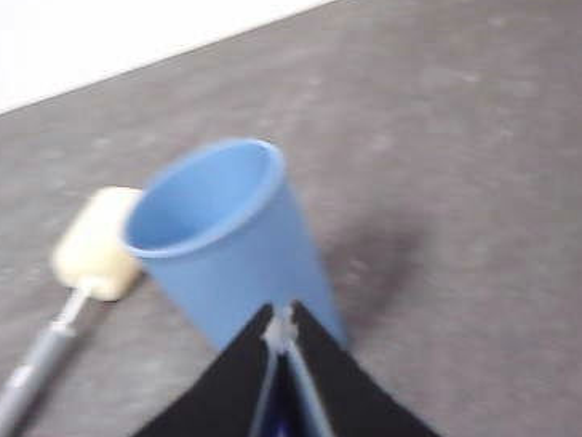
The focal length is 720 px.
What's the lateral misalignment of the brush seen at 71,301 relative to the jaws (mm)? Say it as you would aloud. Left by one hundred forty millimetres.
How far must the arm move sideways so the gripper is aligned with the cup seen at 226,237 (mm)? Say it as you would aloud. Left by twenty-two millimetres.
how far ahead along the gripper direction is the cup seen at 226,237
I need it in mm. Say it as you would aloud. One hundred forty-eight millimetres.
